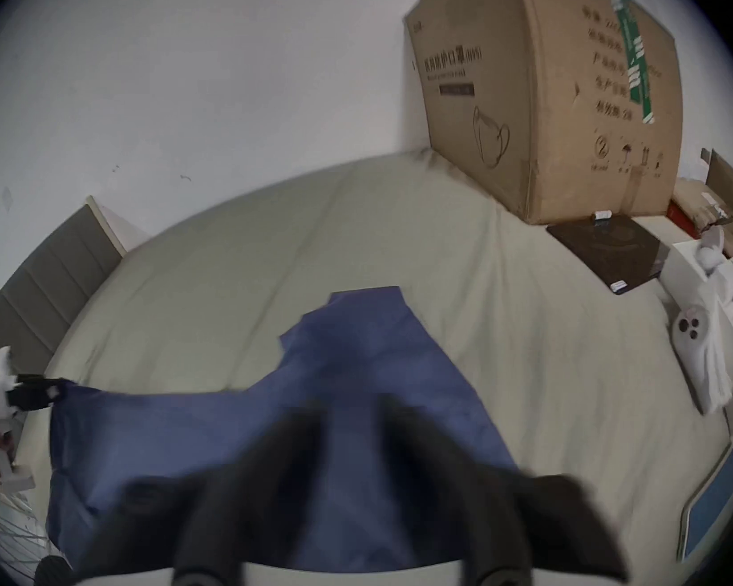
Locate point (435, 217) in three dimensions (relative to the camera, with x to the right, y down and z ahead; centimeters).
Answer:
(11.8, -12.7, 40.4)

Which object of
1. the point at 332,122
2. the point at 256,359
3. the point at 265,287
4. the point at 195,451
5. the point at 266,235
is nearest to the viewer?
the point at 195,451

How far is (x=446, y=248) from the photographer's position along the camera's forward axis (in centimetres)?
33.5

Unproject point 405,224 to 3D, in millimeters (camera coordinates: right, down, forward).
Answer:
(65, -111, 400)

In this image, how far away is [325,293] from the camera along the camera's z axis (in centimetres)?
31.3

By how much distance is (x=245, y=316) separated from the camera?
312 millimetres

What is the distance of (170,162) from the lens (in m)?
0.699

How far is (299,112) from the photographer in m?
0.680

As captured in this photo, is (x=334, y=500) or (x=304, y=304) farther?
(x=304, y=304)

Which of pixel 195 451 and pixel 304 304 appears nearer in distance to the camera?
pixel 195 451

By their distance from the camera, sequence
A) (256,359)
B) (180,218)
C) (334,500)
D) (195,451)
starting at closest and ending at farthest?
(334,500)
(195,451)
(256,359)
(180,218)

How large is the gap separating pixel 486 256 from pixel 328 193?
426 mm

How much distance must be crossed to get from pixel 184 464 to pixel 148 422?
91 mm

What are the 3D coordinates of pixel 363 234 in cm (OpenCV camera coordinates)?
(-0.4, -9.4, 40.1)

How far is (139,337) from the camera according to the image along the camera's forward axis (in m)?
0.333

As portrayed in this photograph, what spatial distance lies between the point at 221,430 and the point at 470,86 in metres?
0.677

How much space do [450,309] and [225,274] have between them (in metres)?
0.378

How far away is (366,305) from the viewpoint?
273 millimetres

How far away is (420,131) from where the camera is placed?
0.756 metres

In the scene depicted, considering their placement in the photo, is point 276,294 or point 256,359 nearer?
point 256,359

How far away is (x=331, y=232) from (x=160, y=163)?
895 millimetres

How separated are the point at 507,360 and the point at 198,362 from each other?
34.7cm

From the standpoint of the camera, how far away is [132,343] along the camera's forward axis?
0.325 m
